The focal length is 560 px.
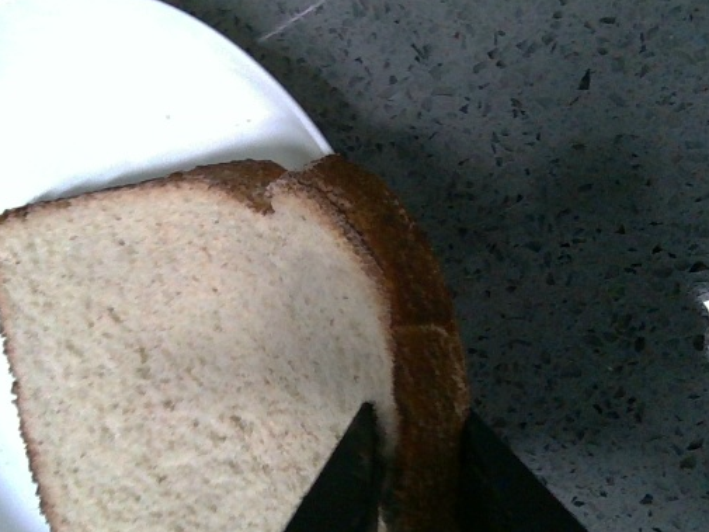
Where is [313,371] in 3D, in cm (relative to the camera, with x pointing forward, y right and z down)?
(10.3, -0.8, 2.0)

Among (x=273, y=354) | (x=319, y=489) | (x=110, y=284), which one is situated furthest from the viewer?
(x=110, y=284)

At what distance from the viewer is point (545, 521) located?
0.069m

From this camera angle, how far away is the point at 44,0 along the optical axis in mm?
130

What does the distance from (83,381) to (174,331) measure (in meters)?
0.039

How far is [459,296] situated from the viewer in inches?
4.90

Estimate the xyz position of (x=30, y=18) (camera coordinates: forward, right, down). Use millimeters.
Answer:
(135, -77, -59)

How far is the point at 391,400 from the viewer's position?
0.272ft

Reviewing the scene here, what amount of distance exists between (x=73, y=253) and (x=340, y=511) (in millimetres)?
100

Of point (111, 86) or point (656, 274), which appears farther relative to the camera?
point (111, 86)

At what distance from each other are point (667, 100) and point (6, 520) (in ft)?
0.738

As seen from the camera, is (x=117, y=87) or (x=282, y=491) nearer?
(x=282, y=491)

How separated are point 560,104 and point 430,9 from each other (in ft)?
0.110

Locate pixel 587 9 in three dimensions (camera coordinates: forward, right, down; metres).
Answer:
(0.107, 0.044, -0.048)

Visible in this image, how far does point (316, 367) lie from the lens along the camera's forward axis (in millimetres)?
102

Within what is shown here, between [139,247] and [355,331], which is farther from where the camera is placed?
[139,247]

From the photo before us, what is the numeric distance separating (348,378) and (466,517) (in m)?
0.029

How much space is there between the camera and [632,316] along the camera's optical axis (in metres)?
0.112

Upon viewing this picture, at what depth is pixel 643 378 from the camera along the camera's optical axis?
0.113 metres

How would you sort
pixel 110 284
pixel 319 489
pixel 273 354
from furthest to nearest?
pixel 110 284 → pixel 273 354 → pixel 319 489

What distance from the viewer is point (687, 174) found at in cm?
10.5

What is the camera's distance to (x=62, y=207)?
136 millimetres

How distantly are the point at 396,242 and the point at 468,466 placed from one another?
0.036 m
